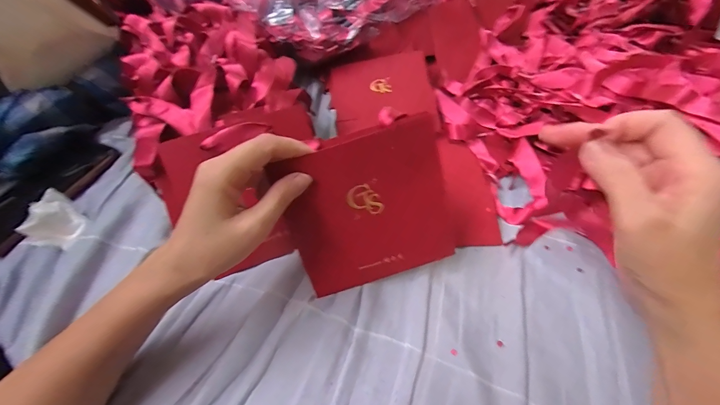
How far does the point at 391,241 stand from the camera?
0.276 m

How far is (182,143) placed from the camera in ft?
0.932

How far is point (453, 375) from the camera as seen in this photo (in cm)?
25.3

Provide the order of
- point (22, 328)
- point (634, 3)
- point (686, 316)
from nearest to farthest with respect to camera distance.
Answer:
point (686, 316)
point (22, 328)
point (634, 3)

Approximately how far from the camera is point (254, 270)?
312mm

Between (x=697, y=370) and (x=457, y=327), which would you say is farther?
(x=457, y=327)

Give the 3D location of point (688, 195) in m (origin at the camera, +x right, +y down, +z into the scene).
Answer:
(0.179, -0.004, 0.166)

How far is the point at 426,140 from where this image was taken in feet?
0.794

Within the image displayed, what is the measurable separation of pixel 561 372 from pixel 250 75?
0.415 meters

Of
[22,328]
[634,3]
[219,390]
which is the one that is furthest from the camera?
[634,3]

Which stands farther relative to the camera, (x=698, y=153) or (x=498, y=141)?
(x=498, y=141)

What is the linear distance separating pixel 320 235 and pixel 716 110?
0.398 meters

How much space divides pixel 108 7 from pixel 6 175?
0.319 m

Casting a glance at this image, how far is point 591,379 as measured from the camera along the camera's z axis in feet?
0.821

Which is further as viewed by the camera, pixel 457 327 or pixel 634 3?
pixel 634 3

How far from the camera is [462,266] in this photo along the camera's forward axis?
311 mm

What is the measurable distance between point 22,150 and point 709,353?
25.37 inches

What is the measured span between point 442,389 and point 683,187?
21.1 cm

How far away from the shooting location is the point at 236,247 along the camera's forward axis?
202 mm

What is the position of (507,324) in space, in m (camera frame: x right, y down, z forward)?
(0.135, 0.111, 0.278)

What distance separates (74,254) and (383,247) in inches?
12.38

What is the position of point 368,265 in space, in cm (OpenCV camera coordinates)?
(0.8, 5.8, 28.3)

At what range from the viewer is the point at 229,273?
0.308m
